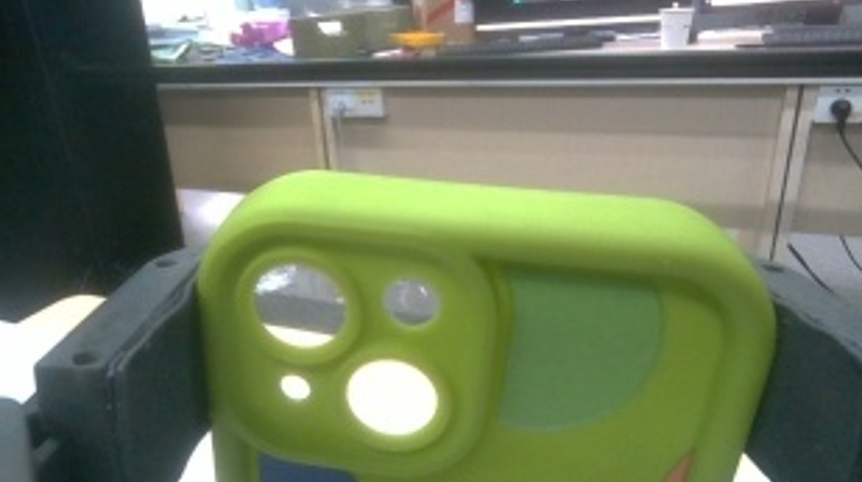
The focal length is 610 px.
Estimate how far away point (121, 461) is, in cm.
6.5
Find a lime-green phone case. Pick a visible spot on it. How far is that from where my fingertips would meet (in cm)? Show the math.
Where the fingertips would meet: at (449, 270), depth ≈ 11.2 cm
Lime-green phone case: at (489, 346), depth ≈ 7.5 cm
Forward = object depth - fingertip depth = 7.5 - 11.2 = -3.7 cm
Right of the fingertips ≈ 0.2 cm
Down from the fingertips ≈ 0.7 cm
Total distance = √(forward² + right² + down²) = √((-3.7)² + 0.2² + 0.7²) = 3.8 cm
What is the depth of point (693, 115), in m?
1.405
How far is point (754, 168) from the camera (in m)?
1.406
